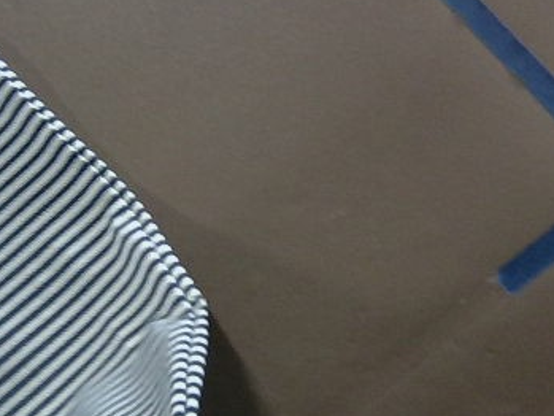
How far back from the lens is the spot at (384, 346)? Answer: Close to 282 mm.
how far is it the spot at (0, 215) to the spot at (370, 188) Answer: Roughly 146 mm.
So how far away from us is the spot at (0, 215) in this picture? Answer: 281 mm from the camera.
